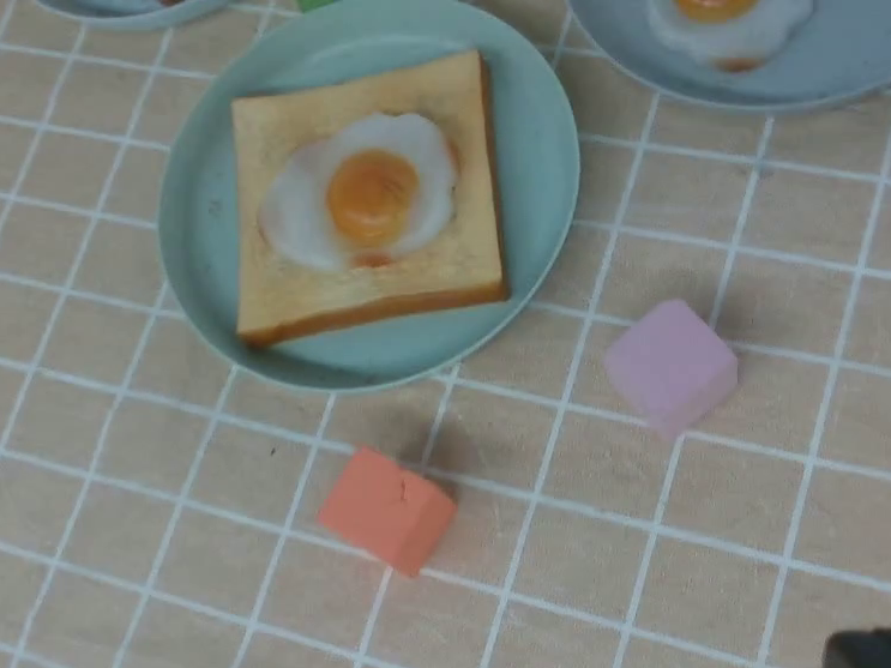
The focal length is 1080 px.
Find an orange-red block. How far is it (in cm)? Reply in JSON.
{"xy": [387, 511], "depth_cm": 40.1}
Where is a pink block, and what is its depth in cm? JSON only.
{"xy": [670, 363], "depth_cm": 39.3}
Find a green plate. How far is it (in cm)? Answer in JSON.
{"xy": [367, 37], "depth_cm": 48.5}
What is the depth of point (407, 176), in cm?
44.3
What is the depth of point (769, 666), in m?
0.39
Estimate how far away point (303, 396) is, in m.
0.46
